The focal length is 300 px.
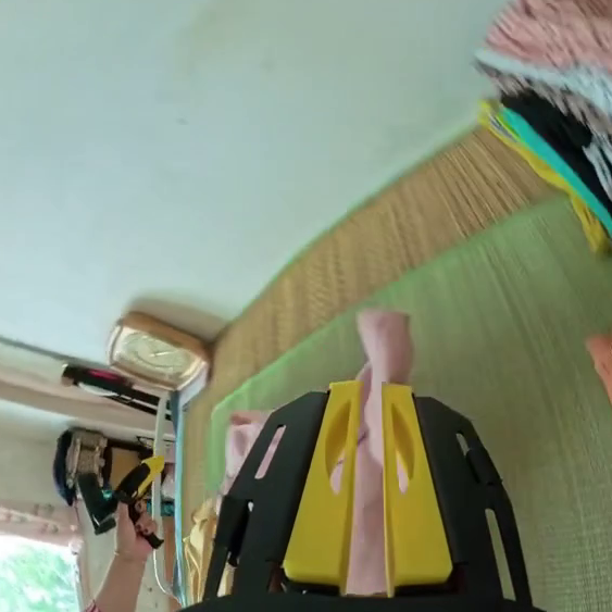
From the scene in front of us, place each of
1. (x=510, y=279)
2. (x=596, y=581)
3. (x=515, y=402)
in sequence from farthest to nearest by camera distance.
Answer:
1. (x=510, y=279)
2. (x=515, y=402)
3. (x=596, y=581)

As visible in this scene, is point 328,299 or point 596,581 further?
point 328,299

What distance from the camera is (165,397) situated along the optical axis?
5.153ft

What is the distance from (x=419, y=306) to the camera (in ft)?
1.75

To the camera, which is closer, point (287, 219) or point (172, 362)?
point (287, 219)

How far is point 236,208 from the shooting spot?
867mm

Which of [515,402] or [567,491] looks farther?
[515,402]

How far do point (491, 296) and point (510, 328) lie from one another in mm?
67

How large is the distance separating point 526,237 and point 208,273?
93.6cm

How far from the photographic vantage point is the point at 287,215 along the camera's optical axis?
2.922 feet

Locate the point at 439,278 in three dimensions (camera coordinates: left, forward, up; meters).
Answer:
(-0.235, 0.522, 0.058)

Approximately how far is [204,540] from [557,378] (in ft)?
3.35

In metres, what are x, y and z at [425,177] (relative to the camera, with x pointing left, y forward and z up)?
(-0.265, 0.682, 0.320)

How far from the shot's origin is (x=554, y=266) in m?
0.35

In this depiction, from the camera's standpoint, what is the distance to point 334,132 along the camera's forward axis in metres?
0.69

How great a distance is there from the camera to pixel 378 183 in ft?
2.61

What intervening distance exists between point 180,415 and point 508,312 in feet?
5.04

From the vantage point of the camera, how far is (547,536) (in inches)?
8.04

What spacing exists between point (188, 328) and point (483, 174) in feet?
3.92

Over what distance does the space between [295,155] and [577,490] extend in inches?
33.69

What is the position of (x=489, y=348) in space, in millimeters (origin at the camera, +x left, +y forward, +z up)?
(-264, 388, -50)

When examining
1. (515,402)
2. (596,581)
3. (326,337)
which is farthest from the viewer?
(326,337)

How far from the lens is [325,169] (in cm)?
77.3
